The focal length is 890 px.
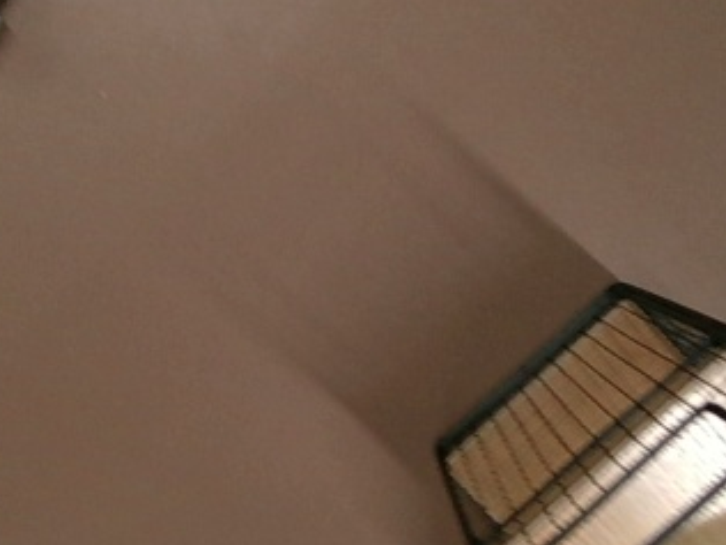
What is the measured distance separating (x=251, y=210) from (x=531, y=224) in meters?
0.175

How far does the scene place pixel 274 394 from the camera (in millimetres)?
571

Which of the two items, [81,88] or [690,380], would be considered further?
[81,88]

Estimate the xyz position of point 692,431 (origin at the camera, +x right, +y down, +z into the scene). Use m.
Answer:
(0.136, 0.066, 0.378)

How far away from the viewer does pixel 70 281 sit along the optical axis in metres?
0.561

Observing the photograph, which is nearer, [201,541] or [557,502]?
[557,502]

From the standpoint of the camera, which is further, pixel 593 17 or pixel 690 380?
pixel 593 17

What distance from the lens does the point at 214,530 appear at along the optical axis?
0.581 metres

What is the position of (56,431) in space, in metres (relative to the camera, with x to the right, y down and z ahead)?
(-0.201, 0.104, 0.572)

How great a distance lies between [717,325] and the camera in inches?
16.57

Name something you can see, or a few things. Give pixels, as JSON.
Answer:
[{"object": "wire-sided rack", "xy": [665, 440]}]

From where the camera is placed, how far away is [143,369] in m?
0.568

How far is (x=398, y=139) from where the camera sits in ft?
1.818

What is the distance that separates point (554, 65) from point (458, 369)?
0.197 meters

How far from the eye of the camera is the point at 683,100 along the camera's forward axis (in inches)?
21.83

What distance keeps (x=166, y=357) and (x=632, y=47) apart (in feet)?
1.142

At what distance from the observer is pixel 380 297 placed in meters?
0.565

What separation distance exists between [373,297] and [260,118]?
132 millimetres
